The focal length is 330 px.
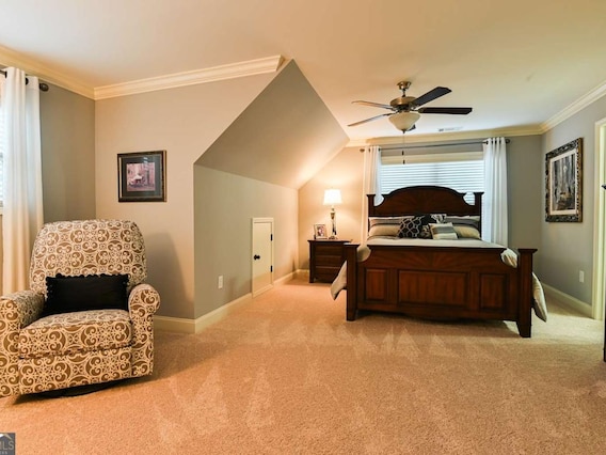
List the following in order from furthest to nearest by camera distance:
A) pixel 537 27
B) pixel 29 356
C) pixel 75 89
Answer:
pixel 75 89, pixel 537 27, pixel 29 356

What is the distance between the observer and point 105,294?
220cm

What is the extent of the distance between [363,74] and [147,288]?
2.59 metres

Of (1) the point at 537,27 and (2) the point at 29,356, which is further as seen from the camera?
(1) the point at 537,27

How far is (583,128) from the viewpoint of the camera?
371 cm

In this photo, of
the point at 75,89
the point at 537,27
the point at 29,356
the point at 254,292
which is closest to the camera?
the point at 29,356

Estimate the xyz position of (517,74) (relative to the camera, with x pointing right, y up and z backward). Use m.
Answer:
(1.98, 1.41, -3.08)

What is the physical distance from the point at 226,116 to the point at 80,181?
5.30 ft

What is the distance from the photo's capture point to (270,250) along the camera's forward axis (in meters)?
4.68

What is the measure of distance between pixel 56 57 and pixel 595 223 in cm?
524

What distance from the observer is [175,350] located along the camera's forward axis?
2.54m

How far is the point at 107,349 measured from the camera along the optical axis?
191 cm

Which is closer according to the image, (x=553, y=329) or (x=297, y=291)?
(x=553, y=329)

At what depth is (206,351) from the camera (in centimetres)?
253

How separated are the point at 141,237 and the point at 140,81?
5.15ft

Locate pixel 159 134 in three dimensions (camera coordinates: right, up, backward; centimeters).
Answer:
(-139, 90, -308)

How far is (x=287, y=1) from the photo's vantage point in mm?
1983

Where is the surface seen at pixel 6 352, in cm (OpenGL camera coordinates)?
(-165, -70, -175)

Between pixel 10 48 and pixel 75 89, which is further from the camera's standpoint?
pixel 75 89

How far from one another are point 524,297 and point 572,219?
163 centimetres

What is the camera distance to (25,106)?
8.29ft

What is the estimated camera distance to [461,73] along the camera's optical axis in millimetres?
3048

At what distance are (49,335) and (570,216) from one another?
5103mm
